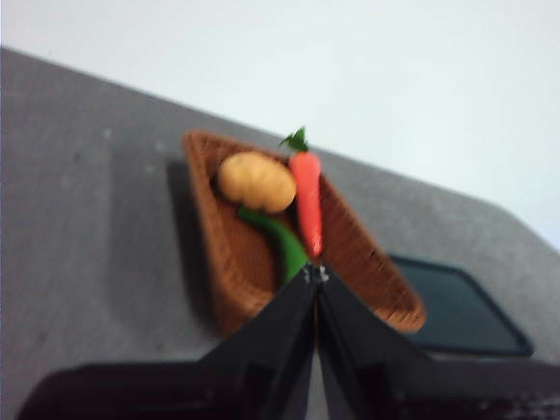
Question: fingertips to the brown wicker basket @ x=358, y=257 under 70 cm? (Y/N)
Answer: Y

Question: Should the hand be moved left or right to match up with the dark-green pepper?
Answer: left

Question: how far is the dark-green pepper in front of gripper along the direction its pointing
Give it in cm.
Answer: 28.3

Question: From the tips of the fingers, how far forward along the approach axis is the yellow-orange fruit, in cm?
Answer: 33.8

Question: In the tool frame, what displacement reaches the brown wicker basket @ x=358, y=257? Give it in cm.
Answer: 4.4 right, 15.6 down and 28.9 forward

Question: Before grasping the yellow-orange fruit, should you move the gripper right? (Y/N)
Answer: N

